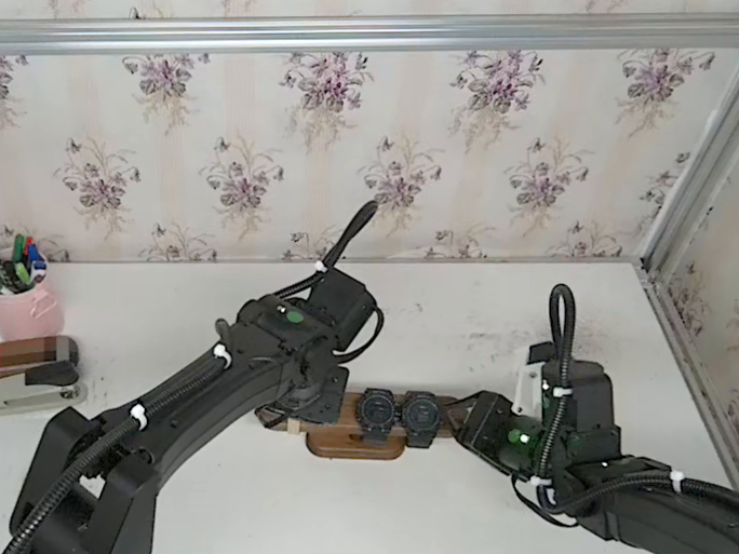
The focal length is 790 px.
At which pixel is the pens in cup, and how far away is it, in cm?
(16, 272), 103.4 cm
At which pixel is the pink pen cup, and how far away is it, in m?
(32, 313), 1.049 m
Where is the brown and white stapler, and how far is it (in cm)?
(26, 375), 102.2 cm
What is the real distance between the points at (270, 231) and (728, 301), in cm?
65.8
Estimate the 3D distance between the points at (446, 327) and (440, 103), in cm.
31.5
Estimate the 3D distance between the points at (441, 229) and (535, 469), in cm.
53.4
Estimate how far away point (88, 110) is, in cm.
105.7
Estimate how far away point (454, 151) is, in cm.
112.1
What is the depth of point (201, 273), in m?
1.250
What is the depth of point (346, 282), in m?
0.762
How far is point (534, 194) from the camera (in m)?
1.184
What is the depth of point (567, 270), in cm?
122.7
